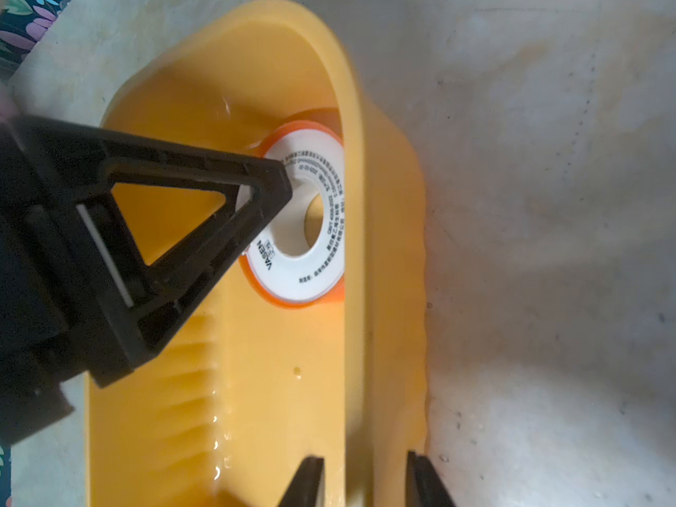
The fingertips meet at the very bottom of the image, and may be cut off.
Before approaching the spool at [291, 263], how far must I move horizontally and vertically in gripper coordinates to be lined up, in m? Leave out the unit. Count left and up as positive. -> [0.024, 0.030]
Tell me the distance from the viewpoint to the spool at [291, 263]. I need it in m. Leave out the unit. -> 0.141
